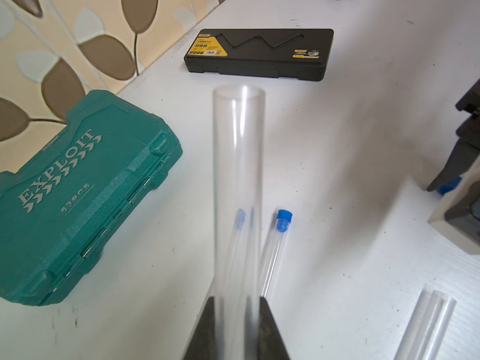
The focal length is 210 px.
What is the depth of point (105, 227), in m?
0.240
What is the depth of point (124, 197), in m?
0.247
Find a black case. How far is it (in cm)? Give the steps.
Position in the image: (266, 53)
Endpoints: (185, 54), (328, 54)
Size in the image = 328 - 185 = 143 px
True size ~ 23.8 cm
Depth = focal length * true size / size in the image = 210 * 23.8 / 143 = 35.0 cm
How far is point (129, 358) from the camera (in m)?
0.206
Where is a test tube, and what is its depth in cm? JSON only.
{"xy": [270, 259], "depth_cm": 22.3}
